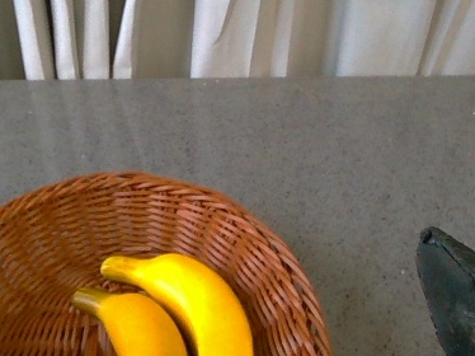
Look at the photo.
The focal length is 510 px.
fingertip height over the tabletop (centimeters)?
23.3

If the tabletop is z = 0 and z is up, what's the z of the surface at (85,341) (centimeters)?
1.6

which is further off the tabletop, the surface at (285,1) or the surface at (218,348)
surface at (285,1)

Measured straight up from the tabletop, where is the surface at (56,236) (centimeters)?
4.2

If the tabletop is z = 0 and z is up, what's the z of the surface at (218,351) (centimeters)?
5.9

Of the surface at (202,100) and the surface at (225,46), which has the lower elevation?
surface at (202,100)

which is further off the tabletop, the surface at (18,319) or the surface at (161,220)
surface at (161,220)

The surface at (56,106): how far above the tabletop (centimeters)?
0.0

